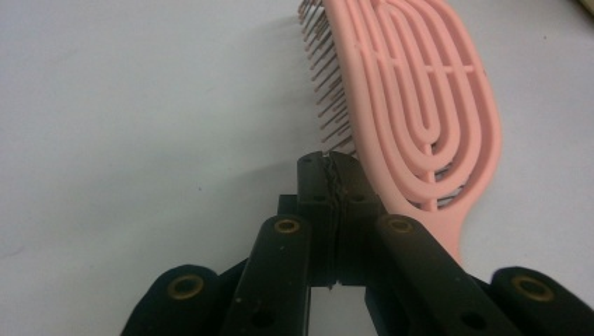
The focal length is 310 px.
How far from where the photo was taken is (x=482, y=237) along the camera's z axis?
0.128m

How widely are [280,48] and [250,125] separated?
0.049m

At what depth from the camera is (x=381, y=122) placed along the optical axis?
0.091 m

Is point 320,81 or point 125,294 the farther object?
point 320,81

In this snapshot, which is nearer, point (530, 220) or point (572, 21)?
point (530, 220)

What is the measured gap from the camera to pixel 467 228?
130 millimetres

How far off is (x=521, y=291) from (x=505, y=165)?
0.336 ft

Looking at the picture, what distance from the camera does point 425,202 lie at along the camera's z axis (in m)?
0.092

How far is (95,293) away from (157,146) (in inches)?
2.61

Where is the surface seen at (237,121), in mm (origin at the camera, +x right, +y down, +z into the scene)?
(-29, -23, 148)

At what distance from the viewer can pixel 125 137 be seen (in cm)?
14.5

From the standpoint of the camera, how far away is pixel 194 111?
0.150m

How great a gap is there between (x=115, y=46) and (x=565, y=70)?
240 mm

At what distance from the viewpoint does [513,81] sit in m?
0.156

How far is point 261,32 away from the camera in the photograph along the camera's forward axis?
0.549 feet

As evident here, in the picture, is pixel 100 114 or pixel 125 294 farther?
pixel 100 114

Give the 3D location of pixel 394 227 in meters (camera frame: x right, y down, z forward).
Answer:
(0.024, 0.014, 0.074)

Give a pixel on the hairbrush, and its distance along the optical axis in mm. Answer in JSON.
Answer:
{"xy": [422, 105], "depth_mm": 97}
